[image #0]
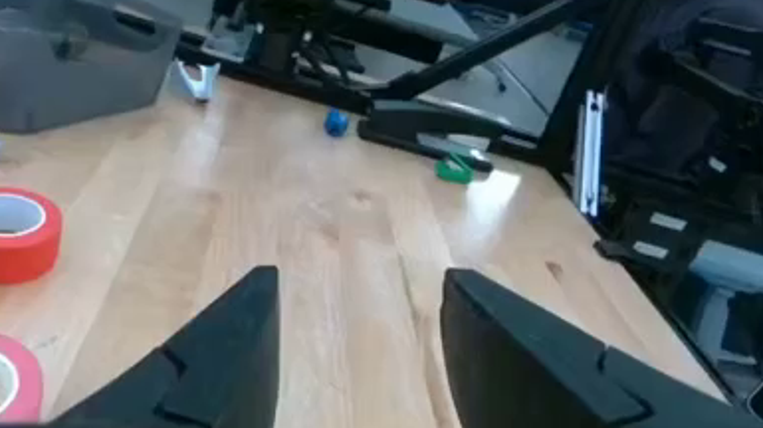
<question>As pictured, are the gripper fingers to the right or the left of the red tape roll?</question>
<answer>right</answer>
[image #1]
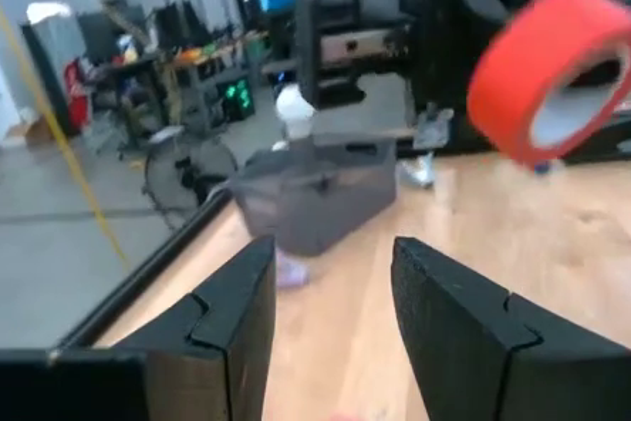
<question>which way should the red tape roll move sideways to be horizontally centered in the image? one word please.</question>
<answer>left</answer>
